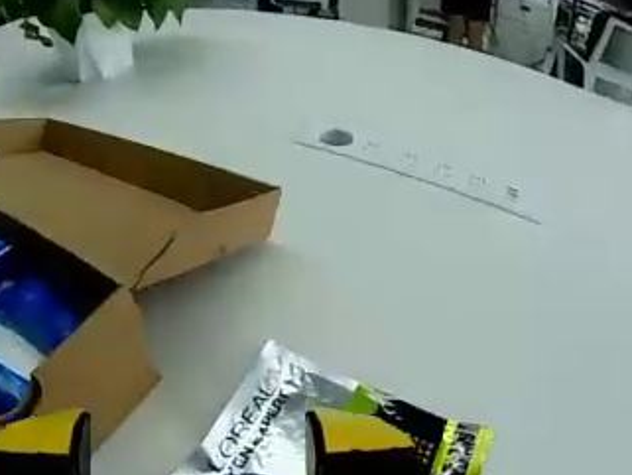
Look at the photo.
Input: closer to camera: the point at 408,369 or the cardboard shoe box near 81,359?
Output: the cardboard shoe box near 81,359
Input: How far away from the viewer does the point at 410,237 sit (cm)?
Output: 35.8 centimetres
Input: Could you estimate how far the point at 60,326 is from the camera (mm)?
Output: 194 millimetres
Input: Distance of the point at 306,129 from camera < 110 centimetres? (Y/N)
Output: Y
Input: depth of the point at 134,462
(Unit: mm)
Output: 193 millimetres
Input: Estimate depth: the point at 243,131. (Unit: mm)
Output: 480 millimetres
